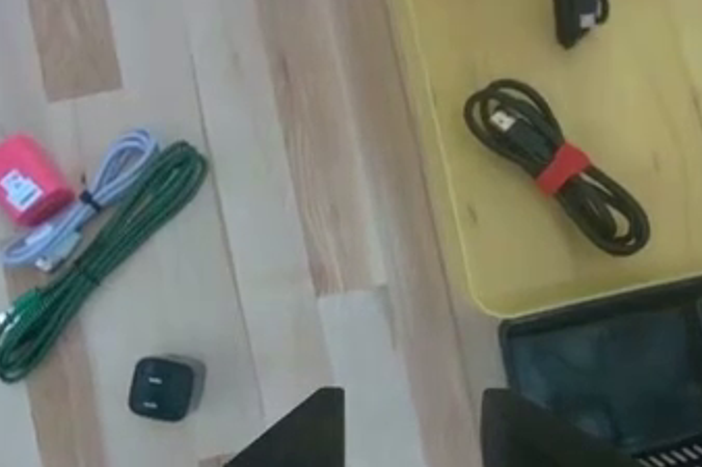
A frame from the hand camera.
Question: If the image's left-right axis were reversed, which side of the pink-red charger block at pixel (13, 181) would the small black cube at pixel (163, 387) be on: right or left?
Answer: left

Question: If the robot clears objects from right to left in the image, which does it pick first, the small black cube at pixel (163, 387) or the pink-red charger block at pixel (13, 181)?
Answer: the small black cube

